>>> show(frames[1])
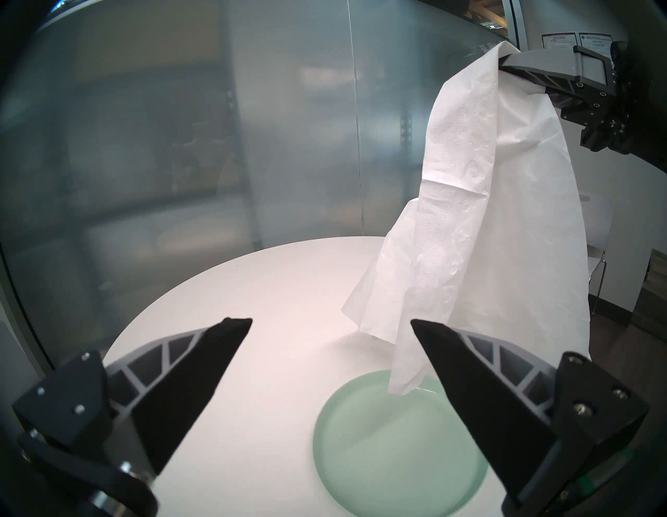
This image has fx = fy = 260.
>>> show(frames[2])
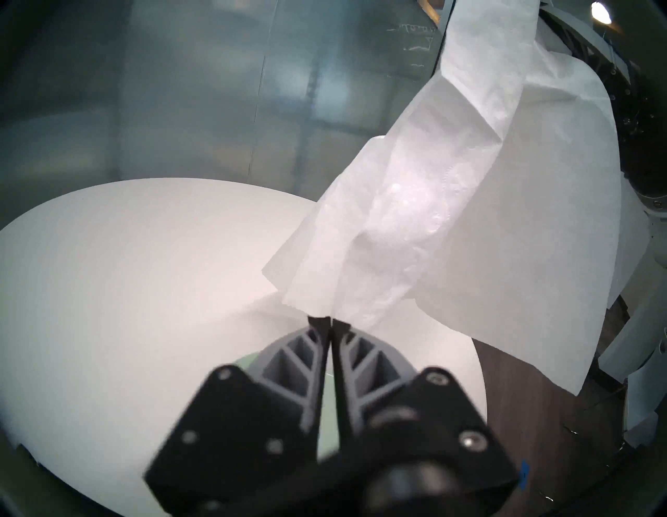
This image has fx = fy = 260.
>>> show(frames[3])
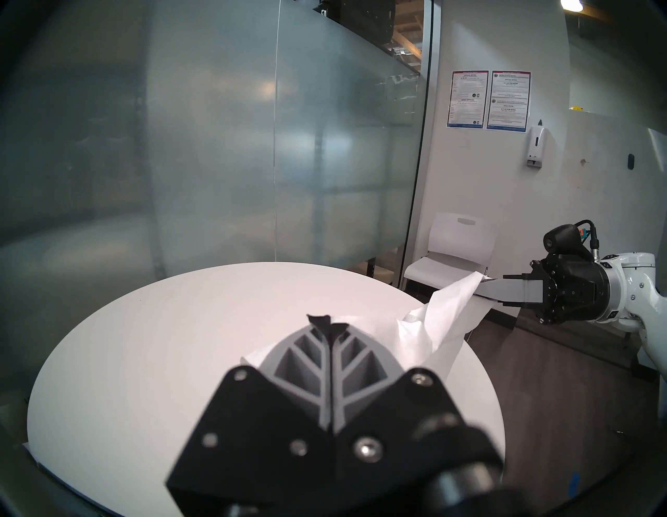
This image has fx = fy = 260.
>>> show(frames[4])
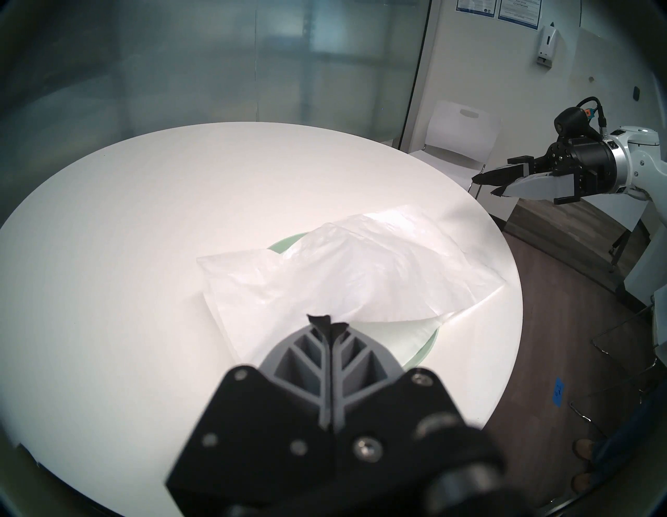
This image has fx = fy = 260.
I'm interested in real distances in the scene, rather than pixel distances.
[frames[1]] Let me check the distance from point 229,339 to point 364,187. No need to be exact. Approximately 1.07 m.
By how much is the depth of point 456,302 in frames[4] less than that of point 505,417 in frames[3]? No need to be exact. 0.93 m.
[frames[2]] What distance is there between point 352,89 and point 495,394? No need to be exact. Approximately 1.82 m.
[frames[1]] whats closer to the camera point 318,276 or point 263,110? Point 318,276.
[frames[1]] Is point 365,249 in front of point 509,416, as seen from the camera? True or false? False.
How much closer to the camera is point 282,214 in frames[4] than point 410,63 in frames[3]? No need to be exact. 1.21 m.
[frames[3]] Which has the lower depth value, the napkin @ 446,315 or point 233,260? The napkin @ 446,315.
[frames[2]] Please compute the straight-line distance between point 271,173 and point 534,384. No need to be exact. Approximately 2.02 m.
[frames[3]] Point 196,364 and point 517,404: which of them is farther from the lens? Point 517,404.
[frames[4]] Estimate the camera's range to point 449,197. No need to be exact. Approximately 0.47 m.
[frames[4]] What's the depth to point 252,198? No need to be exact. Approximately 0.39 m.
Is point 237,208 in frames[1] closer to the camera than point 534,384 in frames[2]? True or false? True.
